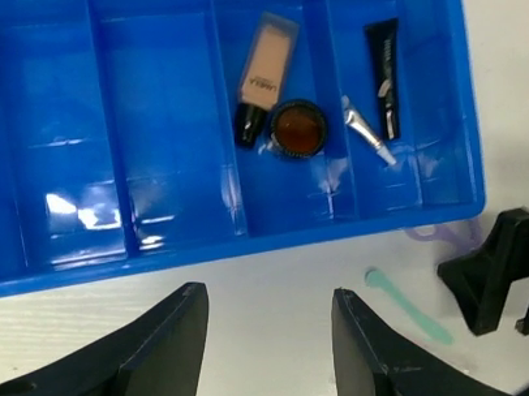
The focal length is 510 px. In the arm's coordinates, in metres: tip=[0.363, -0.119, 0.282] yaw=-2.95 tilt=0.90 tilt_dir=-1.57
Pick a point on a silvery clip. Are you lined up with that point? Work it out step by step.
Silvery clip: pixel (368, 132)
Going straight down, the gripper lands at: (213, 264)
Gap right in the picture ≈ 0.133 m
Gap up in the picture ≈ 0.106 m
Picture right, in the arm's axes = (cos(yaw), sin(yaw)) = (cos(-2.95), sin(-2.95)) = (-0.982, -0.190)
Picture up, in the arm's axes = (-sin(yaw), cos(yaw)) = (0.190, -0.982)
Move = gap right * picture right + gap up * picture up = 0.133 * (-0.982, -0.190) + 0.106 * (0.190, -0.982) = (-0.110, -0.129) m
New position = tip + move = (0.363, -0.119) + (-0.110, -0.129) = (0.253, -0.248) m
Length of the move = sqrt((-0.110)^2 + (-0.129)^2) = 0.170 m
Lined up (within 0.02 m)? 0.170 >= 0.02, so no
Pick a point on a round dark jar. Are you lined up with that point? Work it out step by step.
Round dark jar: pixel (299, 129)
Going straight down, the gripper lands at: (213, 264)
Gap right in the picture ≈ 0.068 m
Gap up in the picture ≈ 0.100 m
Picture right, in the arm's axes = (cos(yaw), sin(yaw)) = (cos(-2.95), sin(-2.95)) = (-0.982, -0.190)
Picture up, in the arm's axes = (-sin(yaw), cos(yaw)) = (0.190, -0.982)
Move = gap right * picture right + gap up * picture up = 0.068 * (-0.982, -0.190) + 0.100 * (0.190, -0.982) = (-0.048, -0.111) m
New position = tip + move = (0.363, -0.119) + (-0.048, -0.111) = (0.315, -0.230) m
Length of the move = sqrt((-0.048)^2 + (-0.111)^2) = 0.121 m
Lined up (within 0.02 m)? 0.121 >= 0.02, so no
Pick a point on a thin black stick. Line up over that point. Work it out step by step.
Thin black stick: pixel (381, 59)
Going straight down, the gripper lands at: (213, 264)
Gap right in the picture ≈ 0.141 m
Gap up in the picture ≈ 0.165 m
Picture right, in the arm's axes = (cos(yaw), sin(yaw)) = (cos(-2.95), sin(-2.95)) = (-0.982, -0.190)
Picture up, in the arm's axes = (-sin(yaw), cos(yaw)) = (0.190, -0.982)
Move = gap right * picture right + gap up * picture up = 0.141 * (-0.982, -0.190) + 0.165 * (0.190, -0.982) = (-0.107, -0.189) m
New position = tip + move = (0.363, -0.119) + (-0.107, -0.189) = (0.256, -0.308) m
Length of the move = sqrt((-0.107)^2 + (-0.189)^2) = 0.217 m
Lined up before moving (within 0.02 m)? 0.217 >= 0.02, so no
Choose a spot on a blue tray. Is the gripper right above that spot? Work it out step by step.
Blue tray: pixel (28, 117)
Going straight down, the gripper lands at: (213, 264)
Gap right in the picture ≈ -0.131 m
Gap up in the picture ≈ 0.106 m
Picture right, in the arm's axes = (cos(yaw), sin(yaw)) = (cos(-2.95), sin(-2.95)) = (-0.982, -0.190)
Picture up, in the arm's axes = (-sin(yaw), cos(yaw)) = (0.190, -0.982)
Move = gap right * picture right + gap up * picture up = -0.131 * (-0.982, -0.190) + 0.106 * (0.190, -0.982) = (0.149, -0.079) m
New position = tip + move = (0.363, -0.119) + (0.149, -0.079) = (0.512, -0.198) m
Length of the move = sqrt(0.149^2 + (-0.079)^2) = 0.169 m
Lined up (within 0.02 m)? 0.169 >= 0.02, so no
